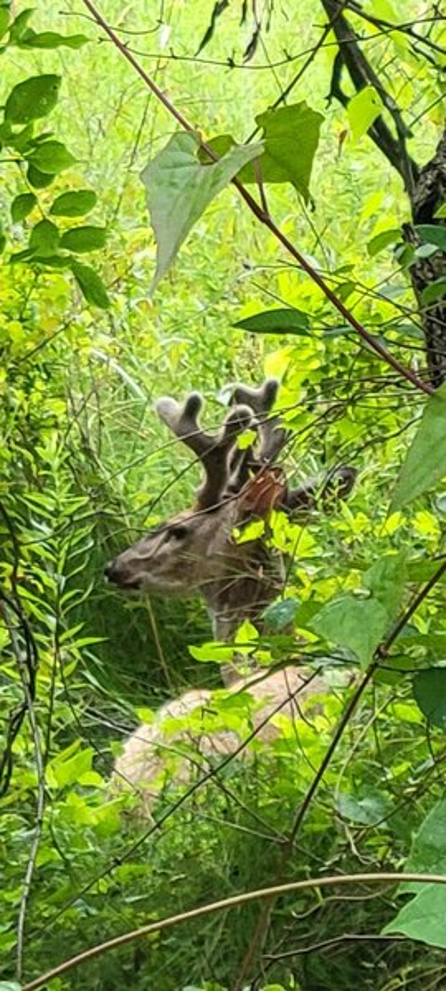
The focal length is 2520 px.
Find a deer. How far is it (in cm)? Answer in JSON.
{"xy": [222, 580], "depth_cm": 450.4}
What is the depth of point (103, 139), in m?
5.30
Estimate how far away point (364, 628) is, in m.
2.02
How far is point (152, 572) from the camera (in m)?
4.66
